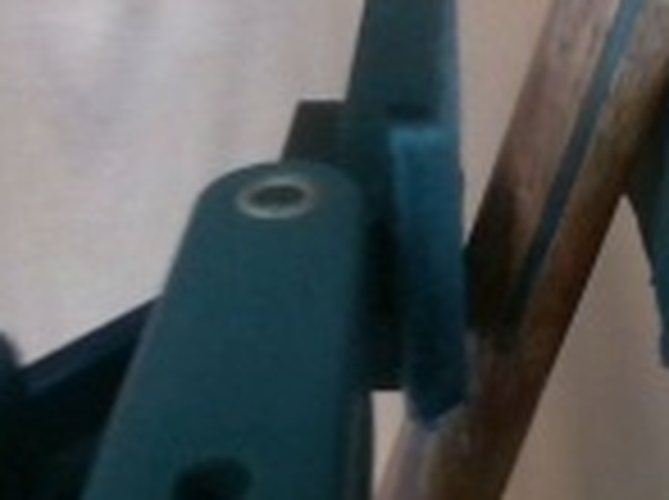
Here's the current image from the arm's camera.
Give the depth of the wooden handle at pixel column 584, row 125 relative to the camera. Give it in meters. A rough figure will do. 0.08 meters.
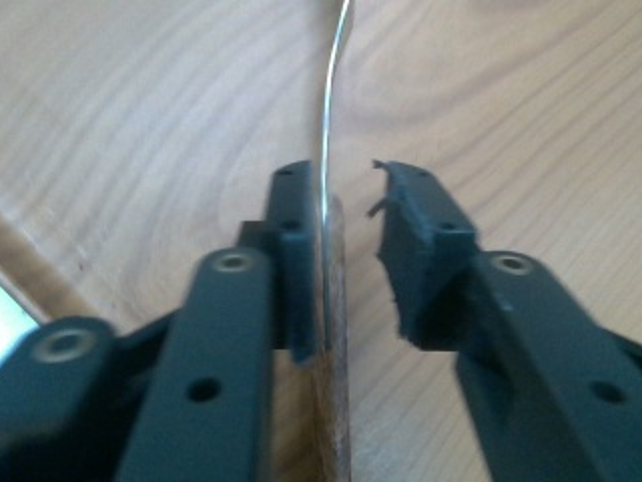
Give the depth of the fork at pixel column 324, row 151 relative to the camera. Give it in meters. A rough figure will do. 0.13 meters.
